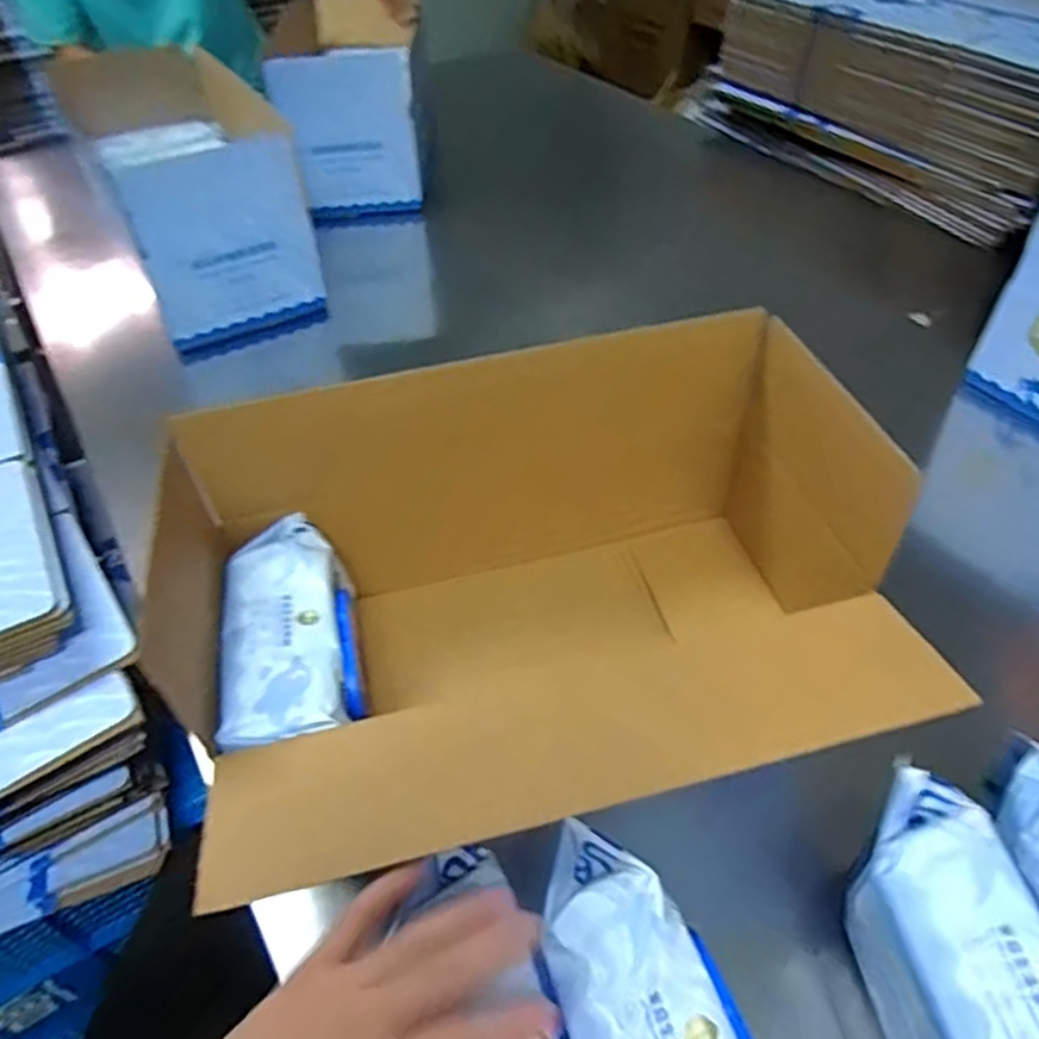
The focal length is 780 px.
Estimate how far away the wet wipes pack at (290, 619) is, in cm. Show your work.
Edge pixels: (290, 513), (290, 739)
Physical size ≈ 14.9 cm
Apparent size = 739 − 513 = 226 px
Distance from the camera = focal length × physical size / apparent size = 780 × 14.9 / 226 = 51.4 cm
